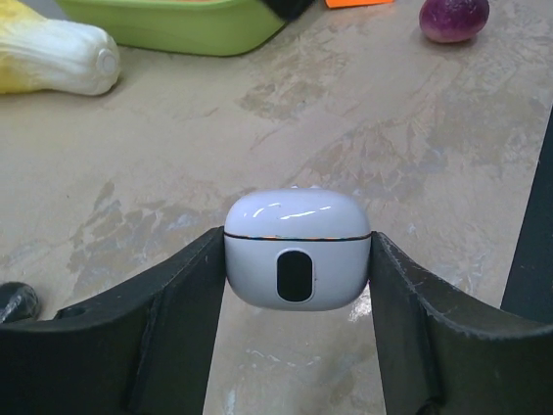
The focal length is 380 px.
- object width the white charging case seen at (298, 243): 5.0 cm
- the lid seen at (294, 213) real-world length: 4.9 cm
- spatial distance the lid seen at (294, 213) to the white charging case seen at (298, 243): 1.0 cm
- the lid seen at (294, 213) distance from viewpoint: 13.1 cm
